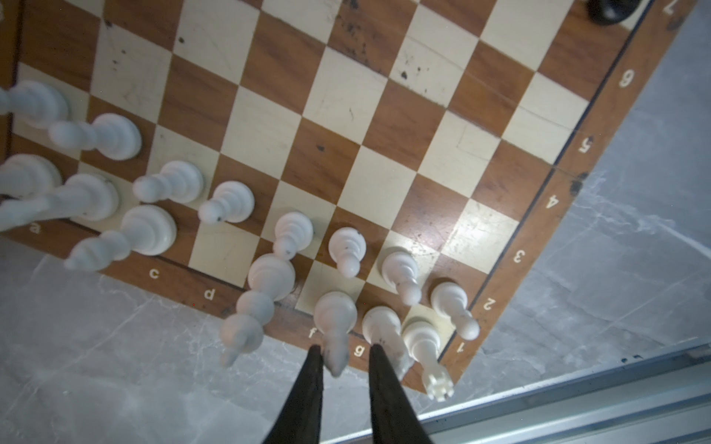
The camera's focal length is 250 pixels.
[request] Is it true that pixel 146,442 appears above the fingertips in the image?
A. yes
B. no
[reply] B.
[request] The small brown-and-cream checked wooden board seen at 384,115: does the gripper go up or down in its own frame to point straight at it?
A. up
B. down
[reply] A.
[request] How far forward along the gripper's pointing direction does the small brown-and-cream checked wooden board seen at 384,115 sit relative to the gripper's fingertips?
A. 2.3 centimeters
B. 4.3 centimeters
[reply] B.
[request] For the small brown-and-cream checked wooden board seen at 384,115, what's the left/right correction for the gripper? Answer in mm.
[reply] right 16 millimeters
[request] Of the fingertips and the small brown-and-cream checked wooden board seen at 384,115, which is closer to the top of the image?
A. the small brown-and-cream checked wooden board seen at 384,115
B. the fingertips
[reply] A.
